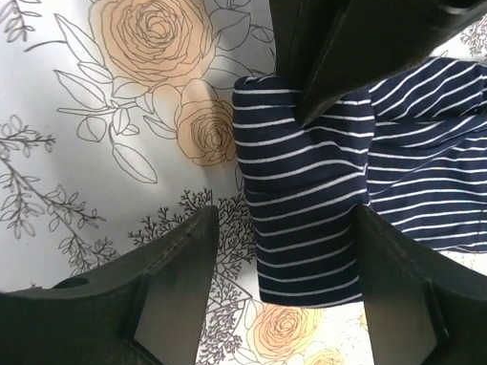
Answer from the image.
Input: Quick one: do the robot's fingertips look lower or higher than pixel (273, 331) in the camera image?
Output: Higher.
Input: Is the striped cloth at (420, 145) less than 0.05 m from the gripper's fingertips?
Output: No.
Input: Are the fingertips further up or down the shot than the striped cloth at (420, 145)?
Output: Down.
